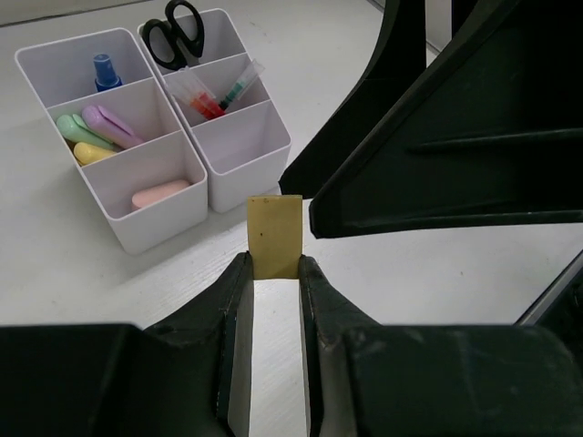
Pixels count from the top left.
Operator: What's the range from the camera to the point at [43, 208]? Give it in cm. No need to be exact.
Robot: 36 cm
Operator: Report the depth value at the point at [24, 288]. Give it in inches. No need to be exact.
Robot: 12 in
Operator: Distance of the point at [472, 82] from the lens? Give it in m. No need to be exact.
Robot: 0.10 m
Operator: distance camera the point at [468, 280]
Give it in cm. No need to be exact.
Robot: 40 cm
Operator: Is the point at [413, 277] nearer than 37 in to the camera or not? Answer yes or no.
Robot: yes
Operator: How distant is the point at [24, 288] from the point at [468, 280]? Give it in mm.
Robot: 450 mm
